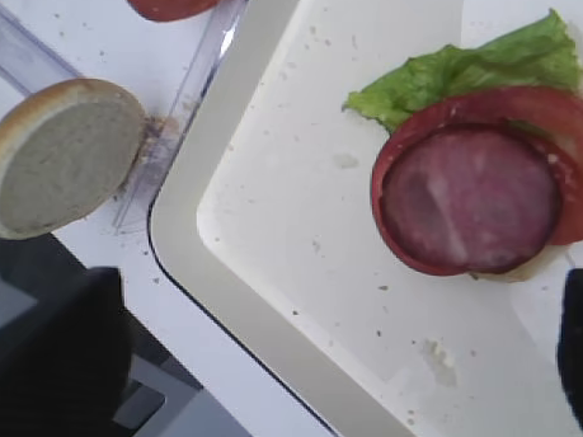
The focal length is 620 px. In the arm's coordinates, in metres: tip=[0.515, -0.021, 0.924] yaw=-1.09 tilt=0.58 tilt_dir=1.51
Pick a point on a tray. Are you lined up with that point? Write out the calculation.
Tray: pixel (431, 372)
Going straight down, the gripper lands at: (498, 216)
Error right in the picture ≈ -0.037 m
Error up in the picture ≈ -0.080 m
Picture right, in the arm's axes = (cos(yaw), sin(yaw)) = (cos(-1.09), sin(-1.09)) = (0.462, -0.887)
Picture up, in the arm's axes = (-sin(yaw), cos(yaw)) = (0.887, 0.462)
Move = error right × picture right + error up × picture up = -0.037 × (0.462, -0.887) + (-0.080) × (0.887, 0.462) = (-0.088, -0.004) m
Goal = tip + move = (0.515, -0.021) + (-0.088, -0.004) = (0.427, -0.025) m
Distance to move = √((-0.088)² + (-0.004)²) = 0.088 m
Lined up (within 0.02 m)? 0.088 ≥ 0.02, so no
